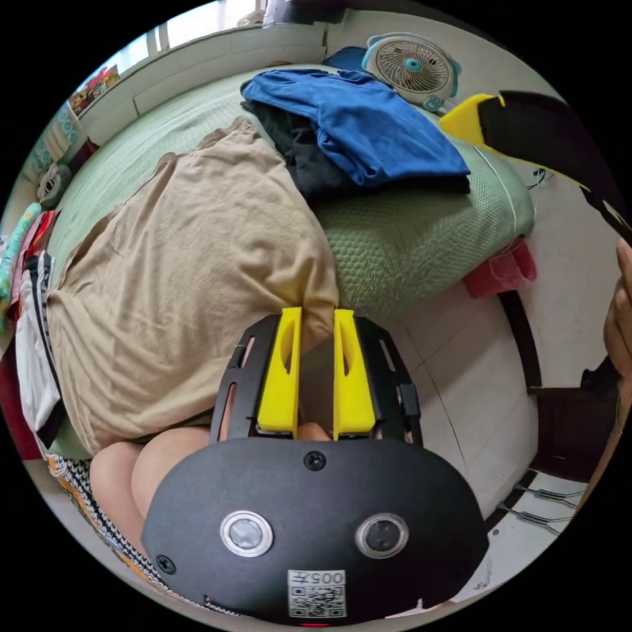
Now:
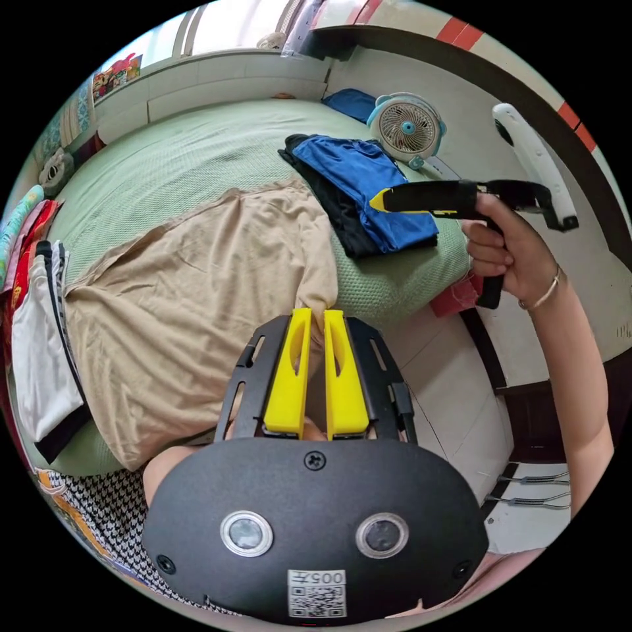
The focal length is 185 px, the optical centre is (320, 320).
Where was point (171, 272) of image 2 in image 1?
[104, 265]
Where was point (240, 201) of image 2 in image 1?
[174, 165]
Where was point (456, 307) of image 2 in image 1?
[495, 287]
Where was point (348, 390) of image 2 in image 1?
moved
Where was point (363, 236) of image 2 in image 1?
[323, 163]
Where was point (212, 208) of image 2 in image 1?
[147, 183]
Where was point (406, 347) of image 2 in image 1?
[432, 334]
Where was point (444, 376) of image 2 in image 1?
[474, 371]
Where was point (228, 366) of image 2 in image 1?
[134, 375]
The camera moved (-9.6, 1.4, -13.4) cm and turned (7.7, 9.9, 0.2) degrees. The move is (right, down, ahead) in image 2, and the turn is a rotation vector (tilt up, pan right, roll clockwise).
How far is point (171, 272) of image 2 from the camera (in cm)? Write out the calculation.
In image 1: (104, 265)
Lens distortion: too large to triangulate
Estimated depth ~ 23.0 cm
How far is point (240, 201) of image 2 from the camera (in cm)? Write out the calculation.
In image 1: (174, 165)
Lens distortion: too large to triangulate
Estimated depth ~ 28.3 cm
